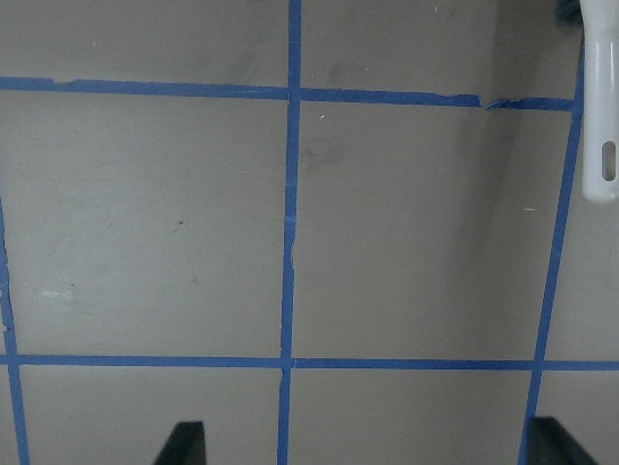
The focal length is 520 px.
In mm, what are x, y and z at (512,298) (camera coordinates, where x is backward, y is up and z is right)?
(-473, -60, 186)

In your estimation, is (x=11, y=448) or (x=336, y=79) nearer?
(x=336, y=79)

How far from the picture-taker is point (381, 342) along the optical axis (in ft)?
1.579

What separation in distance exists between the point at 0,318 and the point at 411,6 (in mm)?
438

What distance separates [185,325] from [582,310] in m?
0.363

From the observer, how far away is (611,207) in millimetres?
454

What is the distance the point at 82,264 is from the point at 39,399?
14.0 cm

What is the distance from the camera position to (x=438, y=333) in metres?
0.480

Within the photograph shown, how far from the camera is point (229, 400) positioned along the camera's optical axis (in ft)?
1.616

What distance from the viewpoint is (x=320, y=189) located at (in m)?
0.446

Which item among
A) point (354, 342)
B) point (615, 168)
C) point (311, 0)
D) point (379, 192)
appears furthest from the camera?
point (354, 342)

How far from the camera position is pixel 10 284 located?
18.21 inches

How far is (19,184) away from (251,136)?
0.196 metres

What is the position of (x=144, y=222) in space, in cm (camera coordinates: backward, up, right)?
(-45.1, 0.9, -13.9)

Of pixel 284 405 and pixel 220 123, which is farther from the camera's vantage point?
pixel 284 405

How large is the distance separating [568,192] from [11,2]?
1.564 feet

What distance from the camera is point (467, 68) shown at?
42.5 centimetres

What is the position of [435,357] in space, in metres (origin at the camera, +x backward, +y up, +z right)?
(-0.486, -0.117, 0.118)

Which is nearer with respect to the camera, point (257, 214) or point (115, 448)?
point (257, 214)

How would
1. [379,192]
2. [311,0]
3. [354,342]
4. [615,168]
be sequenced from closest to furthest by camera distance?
[615,168]
[311,0]
[379,192]
[354,342]

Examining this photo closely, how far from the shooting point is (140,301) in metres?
0.468

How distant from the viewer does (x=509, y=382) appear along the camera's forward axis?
493 millimetres

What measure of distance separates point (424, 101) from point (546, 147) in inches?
4.48
